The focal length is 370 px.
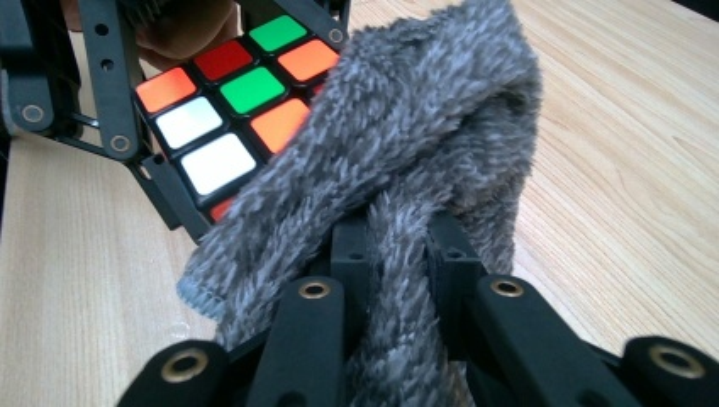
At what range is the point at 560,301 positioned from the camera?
0.186 meters

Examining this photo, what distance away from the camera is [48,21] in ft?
0.351

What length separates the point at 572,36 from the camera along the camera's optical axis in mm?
336

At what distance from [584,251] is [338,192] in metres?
0.179

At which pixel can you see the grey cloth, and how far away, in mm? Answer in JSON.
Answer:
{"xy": [407, 144], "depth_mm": 84}

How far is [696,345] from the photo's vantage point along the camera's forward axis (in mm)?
174

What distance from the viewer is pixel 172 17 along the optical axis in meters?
0.126

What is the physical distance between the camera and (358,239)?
0.080 metres

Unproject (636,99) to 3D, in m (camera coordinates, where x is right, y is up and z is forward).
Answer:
(0.215, 0.081, 0.284)

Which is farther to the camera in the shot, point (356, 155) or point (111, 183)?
point (111, 183)

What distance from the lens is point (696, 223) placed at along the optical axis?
215 mm

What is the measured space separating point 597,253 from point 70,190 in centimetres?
31.0

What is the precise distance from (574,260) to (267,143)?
0.179 meters

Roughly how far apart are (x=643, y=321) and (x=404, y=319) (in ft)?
0.560

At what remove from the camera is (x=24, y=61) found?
3.83 inches

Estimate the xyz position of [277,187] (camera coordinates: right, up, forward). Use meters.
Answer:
(-0.019, 0.004, 0.087)

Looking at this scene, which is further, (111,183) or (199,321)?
(111,183)

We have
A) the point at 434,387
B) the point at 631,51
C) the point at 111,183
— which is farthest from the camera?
the point at 631,51
